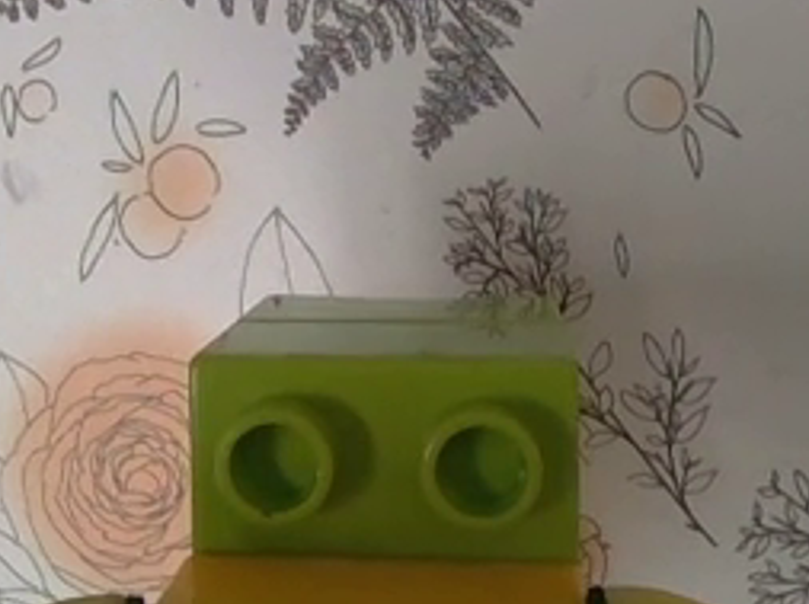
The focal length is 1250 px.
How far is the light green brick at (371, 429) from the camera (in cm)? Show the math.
Actual size ≈ 3.0 cm
Edges: (191, 425), (575, 434)
Apparent size = sqrt((575 - 191)^2 + (434 - 425)^2) = 384 px
Depth = focal length * actual size / apparent size = 1250 * 3.0 / 384 = 9.8 cm
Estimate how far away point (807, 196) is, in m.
0.169
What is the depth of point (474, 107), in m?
0.174
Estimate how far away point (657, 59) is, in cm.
17.0
